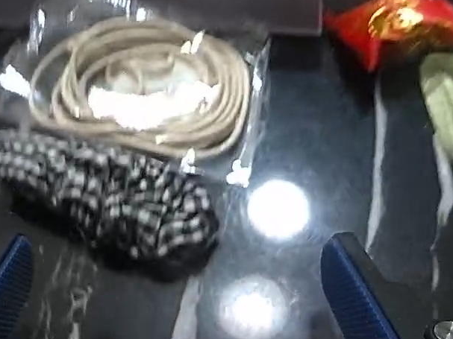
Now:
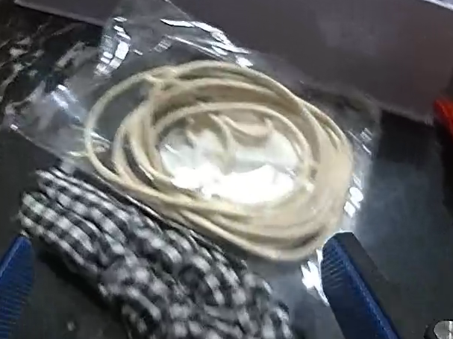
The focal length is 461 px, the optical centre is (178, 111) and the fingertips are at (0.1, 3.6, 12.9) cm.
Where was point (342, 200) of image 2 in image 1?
[245, 104]
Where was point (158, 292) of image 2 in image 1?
[94, 189]
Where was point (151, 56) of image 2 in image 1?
[66, 27]
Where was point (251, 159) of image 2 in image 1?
[159, 86]
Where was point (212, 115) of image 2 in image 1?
[125, 60]
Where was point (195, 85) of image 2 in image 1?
[106, 40]
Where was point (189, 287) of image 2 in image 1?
[117, 181]
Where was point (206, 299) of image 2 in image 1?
[134, 188]
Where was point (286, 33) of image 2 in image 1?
out of view
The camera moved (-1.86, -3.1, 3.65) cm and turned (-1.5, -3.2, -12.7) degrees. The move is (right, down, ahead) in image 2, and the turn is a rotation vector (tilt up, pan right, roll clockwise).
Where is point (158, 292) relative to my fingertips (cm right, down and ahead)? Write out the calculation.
In image 1: (94, 189)
Lens distortion: significant, but it mostly cancels in the depth
Corrected for the turn = (94, 189) rotated by (1.5, 3.2, 12.7) degrees = (107, 159)
Parallax in y = 159 - 292 = -133 px
Pixels from centre = 159 - 111 = 48 px
Depth = (focal length * move down - pixels from centre * move ahead) / parallax = (461 * (-3.1) - 48 * 3.65) / (-133) = (-1429.1 - 175.2) / (-133) = -1604.3 / (-133) = 12.1 cm
Right of the camera: about -0.5 cm
Down from the camera: about 5.0 cm
From the fingertips = (right, down, depth) - fingertips = (-0.5, 5.0, 12.1) - (0.1, 3.6, 12.9) = (-0.6, 1.4, -0.8) cm
If I closed now, would that point be between the fingertips? maybe
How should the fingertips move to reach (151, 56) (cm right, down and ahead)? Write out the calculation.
In image 1: (66, 27)
Lens distortion: small
Corrected for the turn = (66, 27) rotated by (1.5, 3.2, 12.7) degrees = (114, -4)
Parallax in y = -4 - 56 = -60 px
Pixels from centre = -4 - 111 = -115 px
Depth = (focal length * move down - pixels from centre * move ahead) / parallax = (461 * (-3.1) - (-115) * 3.65) / (-60) = (-1429.1 - (-419.75)) / (-60) = -1009.35 / (-60) = 16.8 cm
Right of the camera = (x - centre x) * depth / focal length = (151 - 178) * 16.8 / 461 = -1.0 cm
Down from the camera = (y - centre y) * depth / focal length = (56 - 111) * 16.8 / 461 = -2.0 cm
From the fingertips = (right, down, depth) - fingertips = (-1.0, -2.0, 16.8) - (0.1, 3.6, 12.9) = (-1.1, -5.6, 3.9) cm
If I closed now, would that point be between the fingertips? no
